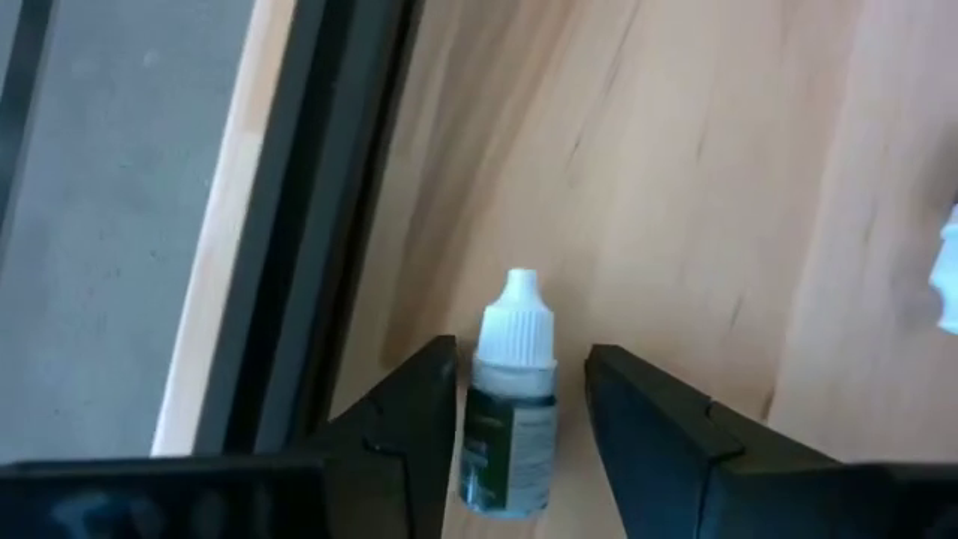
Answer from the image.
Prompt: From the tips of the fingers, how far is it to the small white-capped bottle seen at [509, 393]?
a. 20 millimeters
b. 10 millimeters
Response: a

